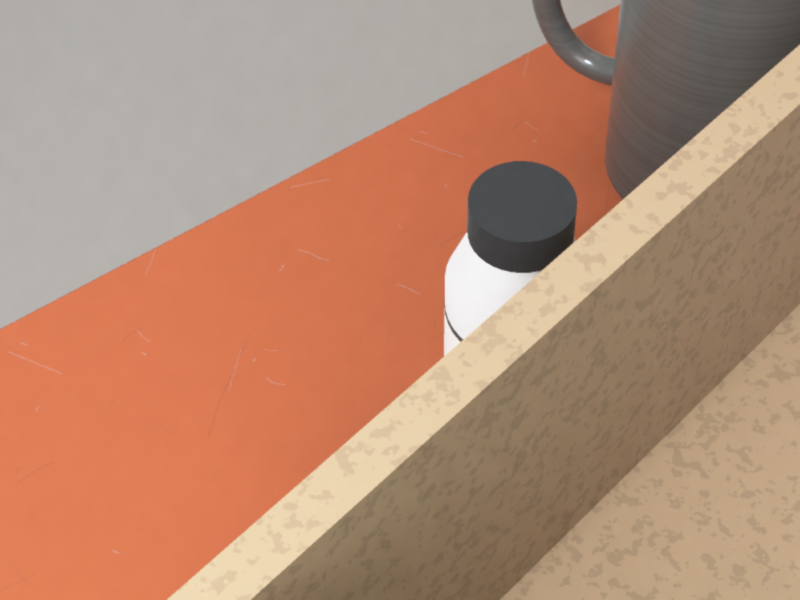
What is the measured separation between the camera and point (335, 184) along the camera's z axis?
25.74 inches

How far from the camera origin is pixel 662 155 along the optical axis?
0.614 meters

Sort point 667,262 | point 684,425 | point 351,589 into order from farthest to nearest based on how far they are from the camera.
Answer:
point 684,425 → point 667,262 → point 351,589

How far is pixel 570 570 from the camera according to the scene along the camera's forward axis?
549 millimetres

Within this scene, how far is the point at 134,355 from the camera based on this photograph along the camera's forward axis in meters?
0.606

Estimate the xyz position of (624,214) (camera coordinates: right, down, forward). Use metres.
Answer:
(0.059, -0.023, 0.483)

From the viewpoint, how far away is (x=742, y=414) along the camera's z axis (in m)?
0.584

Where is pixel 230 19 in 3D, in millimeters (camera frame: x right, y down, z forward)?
(-158, -261, 1703)

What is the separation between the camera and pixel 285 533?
422 mm

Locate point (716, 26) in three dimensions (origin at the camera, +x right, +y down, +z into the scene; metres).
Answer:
(0.097, -0.084, 0.562)

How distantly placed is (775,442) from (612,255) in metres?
0.134

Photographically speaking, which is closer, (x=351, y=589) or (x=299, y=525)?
(x=299, y=525)

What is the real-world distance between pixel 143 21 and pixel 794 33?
1.207 m

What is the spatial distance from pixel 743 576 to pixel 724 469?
0.038 meters

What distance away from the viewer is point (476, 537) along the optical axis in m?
0.499

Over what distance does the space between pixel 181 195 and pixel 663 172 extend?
110.4cm

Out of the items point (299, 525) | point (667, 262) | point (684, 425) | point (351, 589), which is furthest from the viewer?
point (684, 425)

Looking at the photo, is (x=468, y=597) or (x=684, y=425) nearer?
(x=468, y=597)

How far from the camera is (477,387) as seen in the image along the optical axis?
0.448 metres

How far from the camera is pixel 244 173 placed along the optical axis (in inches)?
62.19

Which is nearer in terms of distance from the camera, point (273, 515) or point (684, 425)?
point (273, 515)

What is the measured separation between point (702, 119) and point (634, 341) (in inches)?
4.47

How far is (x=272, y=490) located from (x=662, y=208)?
0.164m
